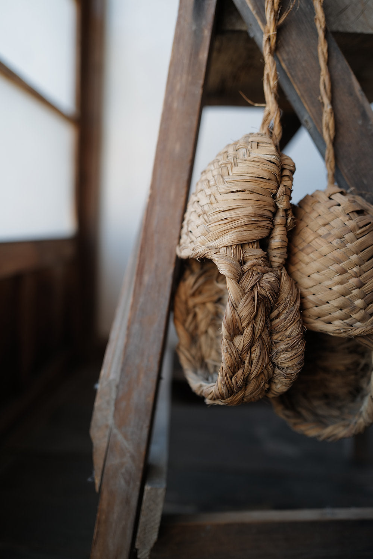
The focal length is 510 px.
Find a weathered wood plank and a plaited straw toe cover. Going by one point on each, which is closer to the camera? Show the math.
Weathered wood plank: at (112, 371), depth ≈ 51.8 cm
Plaited straw toe cover: at (241, 279), depth ≈ 40.6 cm
Comparison: 40.6 < 51.8
Closer to the camera: plaited straw toe cover
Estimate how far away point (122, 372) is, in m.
0.501
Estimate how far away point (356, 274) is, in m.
0.419
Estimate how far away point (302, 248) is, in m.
0.441
